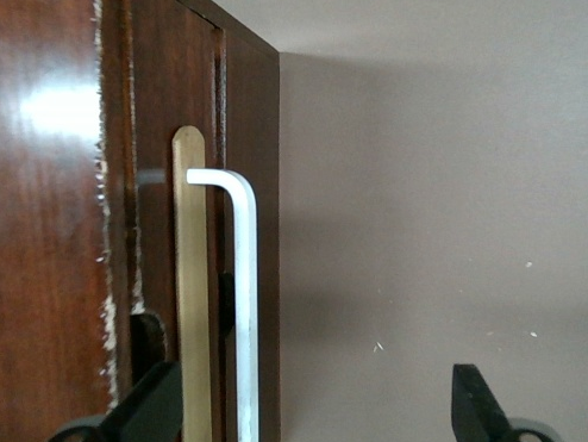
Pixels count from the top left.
1. how do i move the hand so it points straight at the white handle at (241, 317), left/right and up/down
Correction is 4.1 centimeters left and 0.6 centimeters up.
